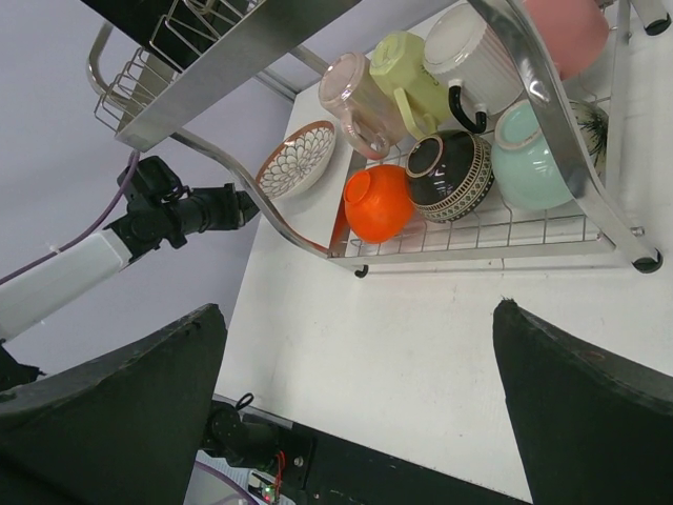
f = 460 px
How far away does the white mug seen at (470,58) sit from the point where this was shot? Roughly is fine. Approximately 46 centimetres.
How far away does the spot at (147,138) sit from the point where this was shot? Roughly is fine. Approximately 43 centimetres.
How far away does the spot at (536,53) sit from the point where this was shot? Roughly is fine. Approximately 26 centimetres.
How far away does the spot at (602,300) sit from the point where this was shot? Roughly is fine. Approximately 40 centimetres.
